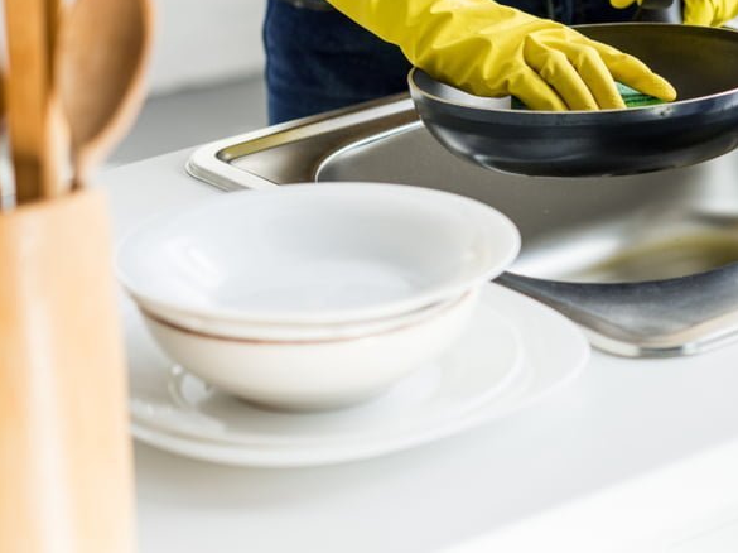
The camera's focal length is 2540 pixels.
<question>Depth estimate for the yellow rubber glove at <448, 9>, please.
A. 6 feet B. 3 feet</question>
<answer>A</answer>
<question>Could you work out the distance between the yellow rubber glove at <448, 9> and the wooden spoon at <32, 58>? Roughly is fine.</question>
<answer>2 feet</answer>
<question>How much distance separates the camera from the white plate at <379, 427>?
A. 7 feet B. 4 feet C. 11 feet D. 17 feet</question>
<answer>B</answer>
